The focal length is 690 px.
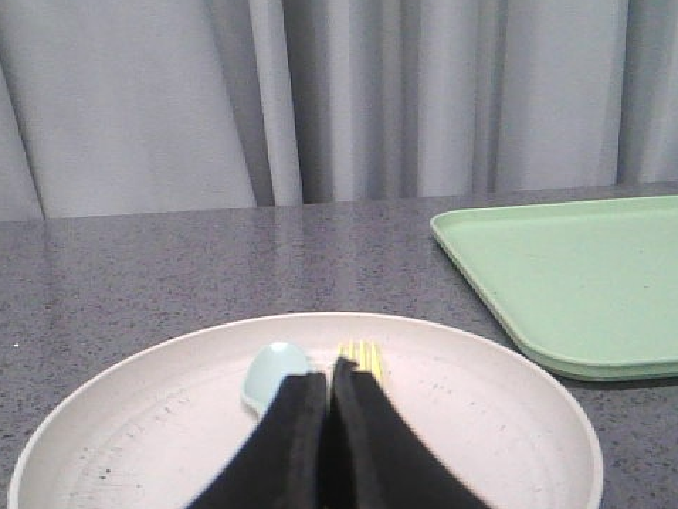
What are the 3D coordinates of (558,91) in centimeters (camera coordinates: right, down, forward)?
(20.5, -15.2, 65.7)

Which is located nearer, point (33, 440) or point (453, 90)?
point (33, 440)

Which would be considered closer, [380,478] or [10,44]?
[380,478]

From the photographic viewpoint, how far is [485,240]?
52.4 centimetres

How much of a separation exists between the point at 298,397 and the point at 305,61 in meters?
0.565

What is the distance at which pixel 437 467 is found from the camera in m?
0.086

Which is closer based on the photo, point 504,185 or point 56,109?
point 56,109

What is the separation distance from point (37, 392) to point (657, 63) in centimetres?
60.3

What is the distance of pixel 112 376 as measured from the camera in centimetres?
29.8

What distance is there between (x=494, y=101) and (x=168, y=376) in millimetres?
477

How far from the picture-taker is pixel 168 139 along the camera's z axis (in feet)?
2.070

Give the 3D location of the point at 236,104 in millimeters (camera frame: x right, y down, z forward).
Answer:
(-95, -138, 639)

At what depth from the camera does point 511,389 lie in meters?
0.294

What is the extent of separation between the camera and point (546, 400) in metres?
0.274

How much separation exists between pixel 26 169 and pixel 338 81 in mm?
293

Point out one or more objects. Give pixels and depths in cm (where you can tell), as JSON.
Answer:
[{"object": "fork", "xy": [360, 359]}, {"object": "plate", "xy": [128, 430], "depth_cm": 29.0}]

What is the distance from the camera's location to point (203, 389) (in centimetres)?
32.3

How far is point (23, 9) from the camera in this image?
0.584 meters
